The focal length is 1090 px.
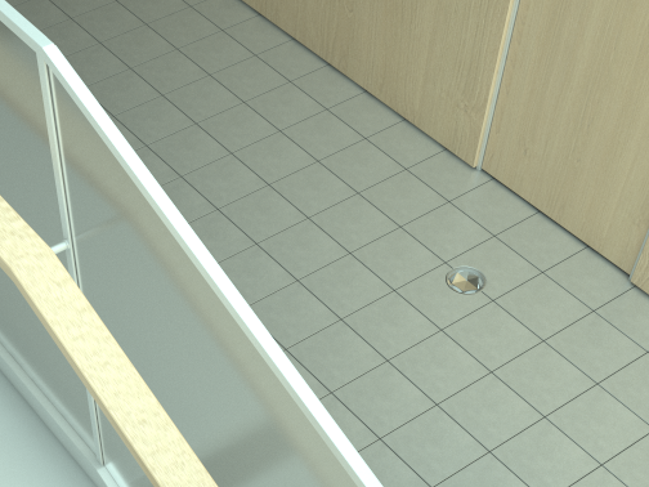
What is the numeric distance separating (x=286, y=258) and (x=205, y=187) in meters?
0.67

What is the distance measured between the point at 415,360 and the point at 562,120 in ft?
4.39

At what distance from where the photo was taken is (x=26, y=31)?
5.76 feet

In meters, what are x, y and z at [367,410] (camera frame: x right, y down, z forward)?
(0.19, 0.71, 4.74)

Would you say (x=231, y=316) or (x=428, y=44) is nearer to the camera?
(x=231, y=316)

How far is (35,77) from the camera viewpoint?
5.93ft

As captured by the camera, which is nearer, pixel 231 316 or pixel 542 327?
pixel 231 316

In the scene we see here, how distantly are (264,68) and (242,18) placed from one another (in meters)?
0.53

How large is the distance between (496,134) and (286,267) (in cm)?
128

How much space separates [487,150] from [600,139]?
0.73 m

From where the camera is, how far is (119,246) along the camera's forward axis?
181 cm

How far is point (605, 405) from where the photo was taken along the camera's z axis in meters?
4.85

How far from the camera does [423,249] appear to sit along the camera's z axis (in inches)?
219

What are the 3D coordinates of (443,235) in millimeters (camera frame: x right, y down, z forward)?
(576, -22, 5639)

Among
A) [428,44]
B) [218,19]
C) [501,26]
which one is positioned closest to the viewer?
[501,26]

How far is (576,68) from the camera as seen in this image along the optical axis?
5330mm

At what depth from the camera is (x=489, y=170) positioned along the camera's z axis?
5988 mm

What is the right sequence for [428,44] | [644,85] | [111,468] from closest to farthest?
[111,468] < [644,85] < [428,44]

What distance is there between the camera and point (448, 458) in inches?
180

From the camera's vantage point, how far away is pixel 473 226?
5.70 meters

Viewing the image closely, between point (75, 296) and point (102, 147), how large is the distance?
0.82 ft

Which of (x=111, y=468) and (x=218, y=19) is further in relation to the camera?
(x=218, y=19)

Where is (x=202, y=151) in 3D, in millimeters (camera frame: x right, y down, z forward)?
(-648, -469, 6045)
